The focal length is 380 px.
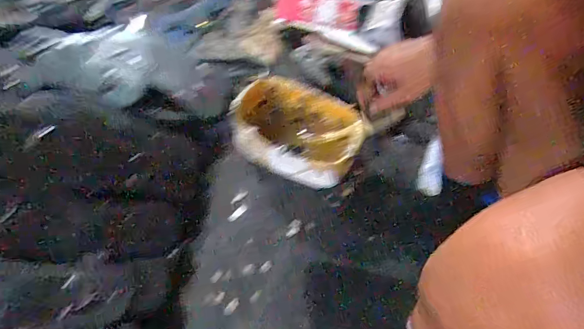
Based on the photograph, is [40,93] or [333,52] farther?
[333,52]

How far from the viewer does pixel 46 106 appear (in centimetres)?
53.5

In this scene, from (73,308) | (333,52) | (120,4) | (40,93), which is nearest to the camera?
(73,308)

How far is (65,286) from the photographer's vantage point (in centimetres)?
47.5

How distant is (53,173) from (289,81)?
1.216 feet

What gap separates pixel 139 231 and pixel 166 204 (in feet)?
0.19

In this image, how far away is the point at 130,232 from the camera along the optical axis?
540mm

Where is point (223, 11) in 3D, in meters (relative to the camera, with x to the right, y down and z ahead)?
(-0.148, -0.329, 0.825)

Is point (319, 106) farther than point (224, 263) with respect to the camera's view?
Yes

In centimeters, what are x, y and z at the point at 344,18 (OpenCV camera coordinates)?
(11.5, -32.1, 84.1)

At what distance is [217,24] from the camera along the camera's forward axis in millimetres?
826

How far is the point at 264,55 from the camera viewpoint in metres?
0.76

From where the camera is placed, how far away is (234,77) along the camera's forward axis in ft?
2.36

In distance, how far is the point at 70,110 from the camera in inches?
21.79

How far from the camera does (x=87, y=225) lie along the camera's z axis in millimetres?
522

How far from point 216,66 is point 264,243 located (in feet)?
1.15

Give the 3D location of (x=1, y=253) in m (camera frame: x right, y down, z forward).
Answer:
(-0.346, 0.105, 0.456)

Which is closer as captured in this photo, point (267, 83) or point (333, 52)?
point (267, 83)

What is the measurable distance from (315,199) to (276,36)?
36.9cm

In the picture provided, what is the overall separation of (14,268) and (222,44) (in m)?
0.51

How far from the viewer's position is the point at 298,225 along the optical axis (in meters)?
0.59

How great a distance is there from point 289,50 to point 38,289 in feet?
1.86

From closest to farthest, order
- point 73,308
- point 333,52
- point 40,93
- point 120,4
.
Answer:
point 73,308 → point 40,93 → point 333,52 → point 120,4
